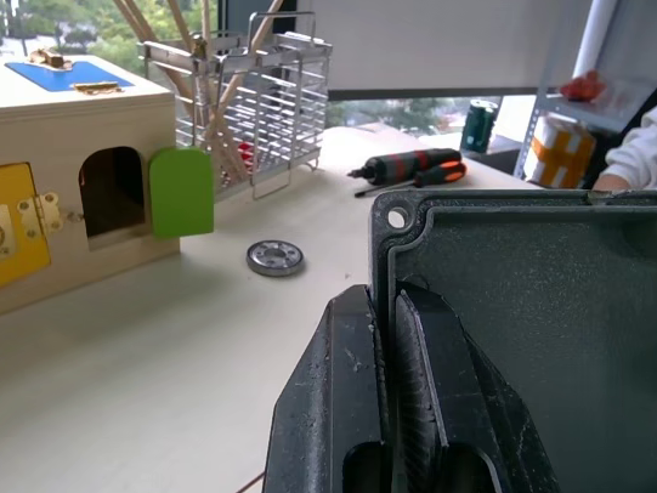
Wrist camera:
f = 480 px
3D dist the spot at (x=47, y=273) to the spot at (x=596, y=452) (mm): 335
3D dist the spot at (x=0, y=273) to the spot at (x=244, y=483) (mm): 198
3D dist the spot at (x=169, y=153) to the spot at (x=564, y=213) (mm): 309
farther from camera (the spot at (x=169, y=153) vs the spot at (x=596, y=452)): spot at (x=169, y=153)
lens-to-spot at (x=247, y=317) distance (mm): 339
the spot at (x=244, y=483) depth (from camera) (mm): 231
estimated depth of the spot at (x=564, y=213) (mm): 98
